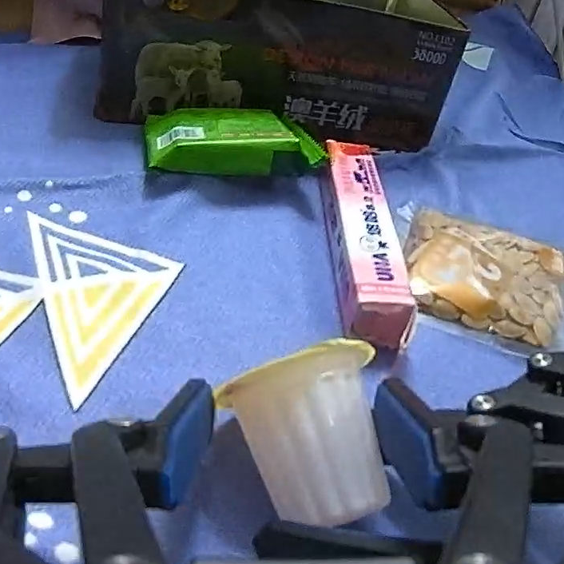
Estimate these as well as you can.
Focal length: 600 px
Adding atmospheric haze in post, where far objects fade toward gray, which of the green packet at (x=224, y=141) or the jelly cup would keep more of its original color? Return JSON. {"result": "the jelly cup"}
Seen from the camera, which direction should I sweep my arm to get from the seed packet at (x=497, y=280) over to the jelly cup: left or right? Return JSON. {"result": "left"}
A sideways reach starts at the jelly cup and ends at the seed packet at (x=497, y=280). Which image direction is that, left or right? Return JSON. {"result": "right"}
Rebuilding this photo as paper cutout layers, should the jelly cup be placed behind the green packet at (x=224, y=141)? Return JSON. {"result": "no"}
